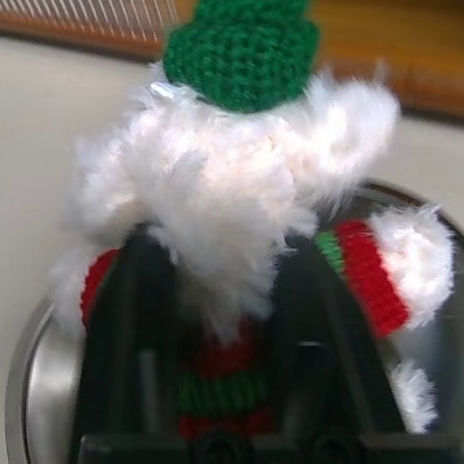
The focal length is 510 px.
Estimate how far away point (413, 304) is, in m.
0.100
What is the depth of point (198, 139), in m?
0.099
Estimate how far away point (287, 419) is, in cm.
7.5
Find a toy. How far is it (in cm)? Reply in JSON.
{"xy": [241, 144], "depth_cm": 9.8}
